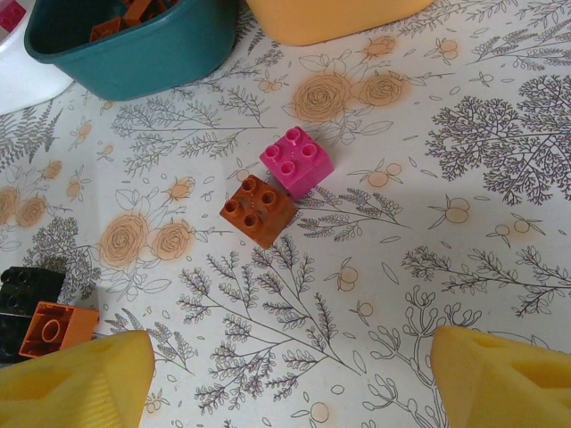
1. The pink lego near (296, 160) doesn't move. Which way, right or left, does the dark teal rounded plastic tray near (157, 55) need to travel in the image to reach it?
Right.
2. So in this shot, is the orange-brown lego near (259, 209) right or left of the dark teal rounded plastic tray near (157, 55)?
Right.
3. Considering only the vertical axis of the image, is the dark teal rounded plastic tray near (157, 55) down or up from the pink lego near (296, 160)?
Up.
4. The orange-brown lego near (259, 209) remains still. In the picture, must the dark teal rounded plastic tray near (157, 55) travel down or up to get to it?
Down.
